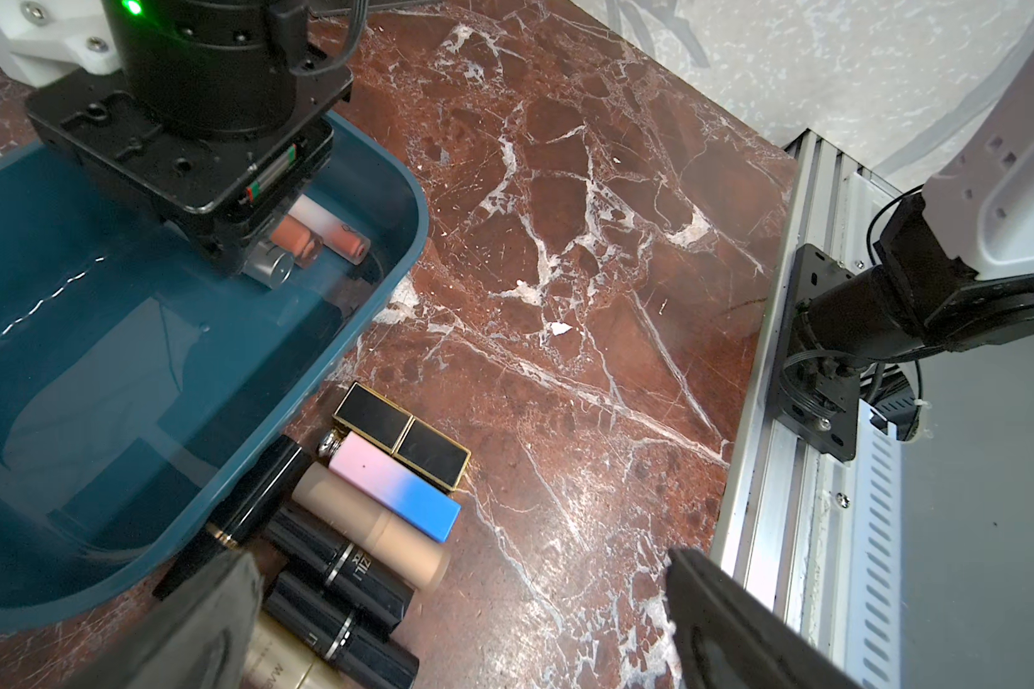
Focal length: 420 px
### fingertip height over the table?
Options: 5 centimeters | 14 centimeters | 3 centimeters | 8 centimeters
14 centimeters

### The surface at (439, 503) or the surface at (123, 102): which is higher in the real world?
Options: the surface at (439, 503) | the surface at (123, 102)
the surface at (123, 102)

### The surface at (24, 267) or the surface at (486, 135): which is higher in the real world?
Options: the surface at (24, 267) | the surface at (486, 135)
the surface at (24, 267)

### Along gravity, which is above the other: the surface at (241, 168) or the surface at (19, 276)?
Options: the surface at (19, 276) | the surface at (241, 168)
the surface at (241, 168)

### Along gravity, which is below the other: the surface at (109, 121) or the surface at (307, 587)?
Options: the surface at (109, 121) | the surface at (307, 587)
the surface at (307, 587)

